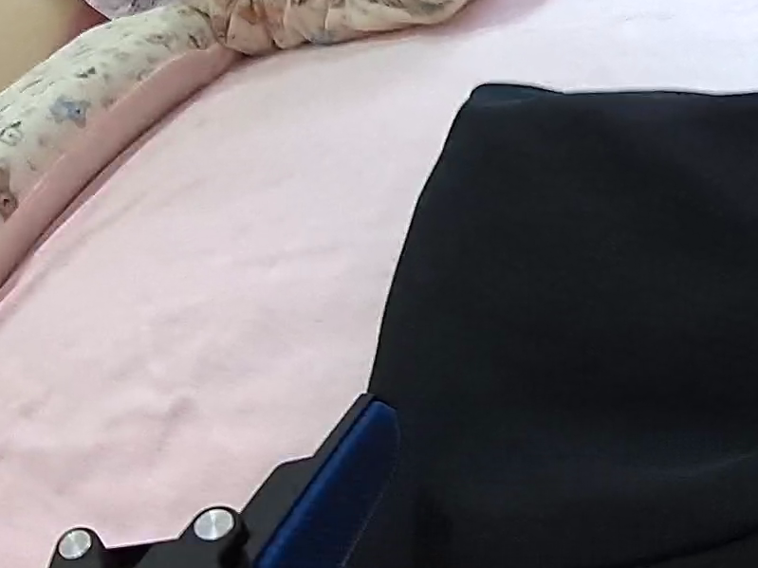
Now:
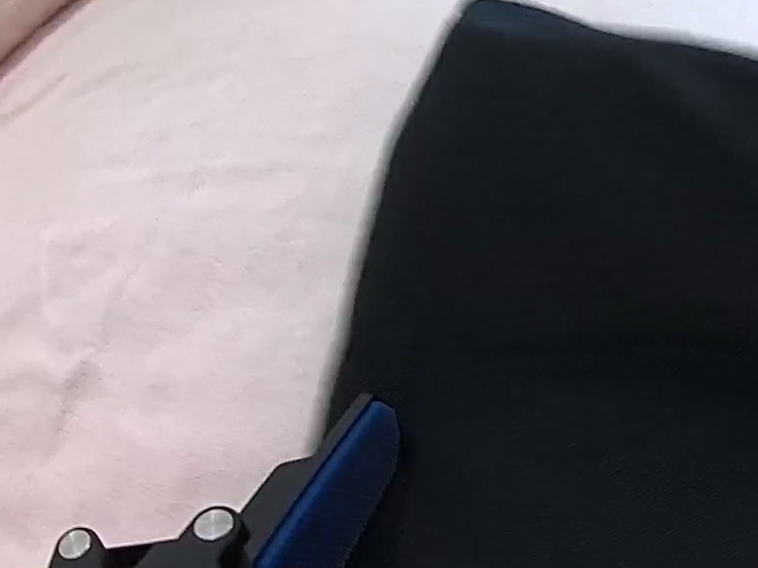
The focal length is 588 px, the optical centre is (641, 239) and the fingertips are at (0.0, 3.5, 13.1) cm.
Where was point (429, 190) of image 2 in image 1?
[442, 234]
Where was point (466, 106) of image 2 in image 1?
[468, 171]
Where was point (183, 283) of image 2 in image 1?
[265, 336]
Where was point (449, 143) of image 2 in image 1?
[456, 199]
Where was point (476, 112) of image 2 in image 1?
[475, 173]
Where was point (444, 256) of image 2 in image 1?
[453, 279]
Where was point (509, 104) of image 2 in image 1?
[499, 164]
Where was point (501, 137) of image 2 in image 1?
[493, 189]
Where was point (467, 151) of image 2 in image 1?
[468, 202]
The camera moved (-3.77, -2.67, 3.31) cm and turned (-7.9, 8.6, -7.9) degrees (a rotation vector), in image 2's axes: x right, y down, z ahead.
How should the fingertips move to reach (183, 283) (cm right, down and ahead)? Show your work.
Same point in image 1: (265, 336)
Lens distortion: noticeable, but triangulation still works here
Corrected for the turn = (265, 336) rotated by (7.9, -8.6, 7.9) degrees = (125, 196)
Parallax in y = 196 − 283 = -87 px
Pixels from centre = 196 − 239 = -43 px
Depth = (focal length × move down − pixels from centre × move ahead) / parallax = (588 × (-2.67) − (-43) × 3.31) / (-87) = (-1569.96 − (-142.33)) / (-87) = -1427.63 / (-87) = 16.4 cm
Right of the camera ≈ -16.6 cm
Down from the camera ≈ 1.6 cm
From the fingertips = (right, down, depth) − fingertips = (-16.6, 1.6, 16.4) − (0.0, 3.5, 13.1) = (-16.6, -1.9, 3.3) cm
Between the fingers? no
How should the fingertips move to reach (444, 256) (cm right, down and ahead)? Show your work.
Same point in image 1: (453, 279)
Lens distortion: small
Corrected for the turn = (453, 279) rotated by (7.9, -8.6, 7.9) degrees = (351, 163)
Parallax in x = 351 − 444 = -93 px
Pixels from centre = 351 − 641 = -290 px
Depth = (focal length × move right − pixels from centre × move ahead) / parallax = (588 × (-3.77) − (-290) × 3.31) / (-93) = (-2216.76 − (-959.9)) / (-93) = -1256.86 / (-93) = 13.5 cm
Right of the camera ≈ -4.7 cm
Down from the camera ≈ 0.4 cm
From the fingertips = (right, down, depth) − fingertips = (-4.7, 0.4, 13.5) − (0.0, 3.5, 13.1) = (-4.7, -3.1, 0.4) cm
Between the fingers? no
